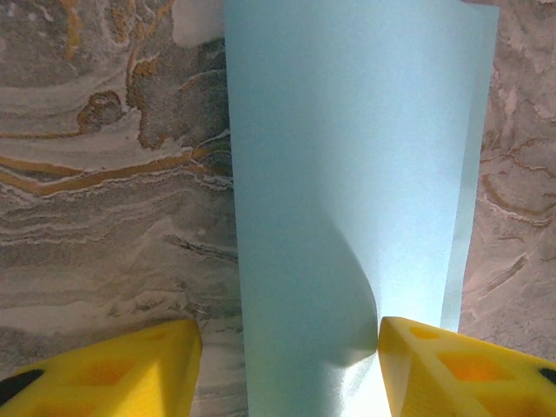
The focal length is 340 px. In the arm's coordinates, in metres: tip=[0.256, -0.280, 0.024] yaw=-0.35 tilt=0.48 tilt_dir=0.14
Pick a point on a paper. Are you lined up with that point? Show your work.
Paper: at (358, 97)
Going straight down, the gripper lands at: (287, 337)
Error right in the picture ≈ 0.016 m
Error up in the picture ≈ 0.062 m
Picture right, in the arm's axes = (cos(yaw), sin(yaw)) = (cos(-0.35), sin(-0.35)) = (0.939, -0.343)
Picture up, in the arm's axes = (-sin(yaw), cos(yaw)) = (0.343, 0.939)
Move = error right * picture right + error up * picture up = 0.016 * (0.939, -0.343) + 0.062 * (0.343, 0.939) = (0.036, 0.053) m
Target = tip + move = (0.256, -0.280) + (0.036, 0.053) = (0.292, -0.227) m
Length of the move = sqrt(0.036^2 + 0.053^2) = 0.064 m
Lined up (within 0.02 m)? 0.064 >= 0.02, so no
